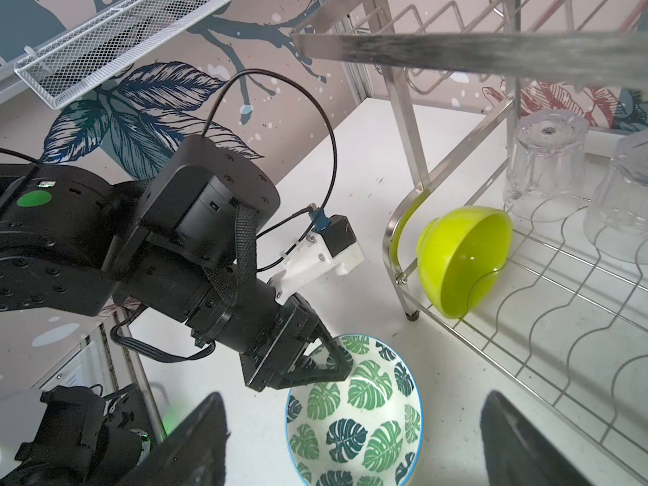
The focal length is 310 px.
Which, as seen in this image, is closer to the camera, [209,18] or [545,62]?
[545,62]

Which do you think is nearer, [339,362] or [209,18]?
[339,362]

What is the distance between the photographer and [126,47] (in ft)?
1.637

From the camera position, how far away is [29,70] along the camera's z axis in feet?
1.478

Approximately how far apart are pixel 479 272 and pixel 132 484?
330mm

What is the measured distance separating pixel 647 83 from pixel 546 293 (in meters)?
0.345

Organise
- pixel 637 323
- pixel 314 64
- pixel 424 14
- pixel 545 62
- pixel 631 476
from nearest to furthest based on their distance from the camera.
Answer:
pixel 545 62 < pixel 631 476 < pixel 637 323 < pixel 424 14 < pixel 314 64

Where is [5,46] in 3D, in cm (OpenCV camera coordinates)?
(-43.3, -25.4, 46.7)

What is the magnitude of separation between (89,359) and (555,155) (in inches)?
30.68

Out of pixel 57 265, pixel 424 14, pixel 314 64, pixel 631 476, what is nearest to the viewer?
pixel 57 265

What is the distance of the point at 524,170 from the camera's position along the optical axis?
0.316m

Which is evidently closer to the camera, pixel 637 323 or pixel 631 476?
pixel 631 476

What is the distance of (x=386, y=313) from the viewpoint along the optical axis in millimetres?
415

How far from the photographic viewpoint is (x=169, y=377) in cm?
51.9

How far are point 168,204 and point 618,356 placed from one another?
40.6cm

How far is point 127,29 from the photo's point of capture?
492 mm

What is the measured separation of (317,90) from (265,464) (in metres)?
0.704

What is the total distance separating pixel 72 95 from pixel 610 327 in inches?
27.55

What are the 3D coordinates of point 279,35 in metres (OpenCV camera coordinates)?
(-0.091, -0.417, 0.663)

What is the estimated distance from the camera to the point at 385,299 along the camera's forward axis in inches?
16.79

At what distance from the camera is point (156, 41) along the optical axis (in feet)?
1.585

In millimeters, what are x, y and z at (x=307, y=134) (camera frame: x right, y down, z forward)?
(-36, -258, 792)

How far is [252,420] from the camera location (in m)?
0.414
